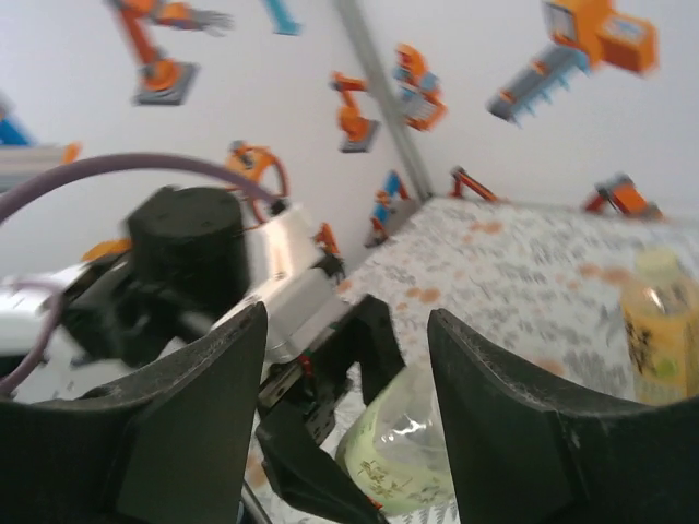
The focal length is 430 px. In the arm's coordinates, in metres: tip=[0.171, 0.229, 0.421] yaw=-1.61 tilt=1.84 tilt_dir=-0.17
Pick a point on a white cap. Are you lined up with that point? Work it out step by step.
White cap: pixel (656, 262)
Going straight down, the gripper lands at: (428, 446)
Offset right in the picture ≈ 0.191 m
Offset up in the picture ≈ 0.190 m
Picture right, in the arm's axes = (cos(yaw), sin(yaw)) = (cos(-1.61), sin(-1.61)) = (-0.039, -0.999)
Picture up, in the arm's axes = (-sin(yaw), cos(yaw)) = (0.999, -0.039)
Move = offset right × picture right + offset up × picture up = 0.191 × (-0.039, -0.999) + 0.190 × (0.999, -0.039) = (0.182, -0.198) m
New position = tip + move = (0.171, 0.229) + (0.182, -0.198) = (0.353, 0.031) m
Distance to move = √(0.182² + (-0.198)²) = 0.269 m
Lined up (within 0.02 m)? 0.269 ≥ 0.02, so no
